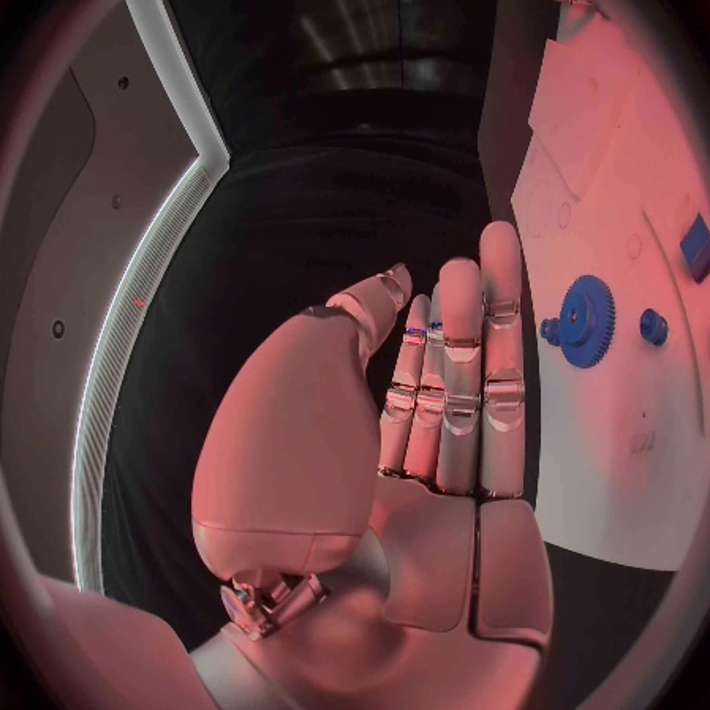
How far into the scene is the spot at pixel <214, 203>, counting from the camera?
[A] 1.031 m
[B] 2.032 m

[A]

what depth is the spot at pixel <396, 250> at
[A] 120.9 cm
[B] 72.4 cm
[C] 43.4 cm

[B]

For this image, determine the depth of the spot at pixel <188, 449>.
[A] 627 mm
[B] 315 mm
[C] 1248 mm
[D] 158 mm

[A]

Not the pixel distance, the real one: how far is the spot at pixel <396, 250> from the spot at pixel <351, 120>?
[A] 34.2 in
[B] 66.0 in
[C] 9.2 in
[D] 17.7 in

[A]

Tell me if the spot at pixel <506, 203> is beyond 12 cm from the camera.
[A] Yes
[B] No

[A]

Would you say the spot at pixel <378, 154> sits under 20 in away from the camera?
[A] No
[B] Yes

[A]

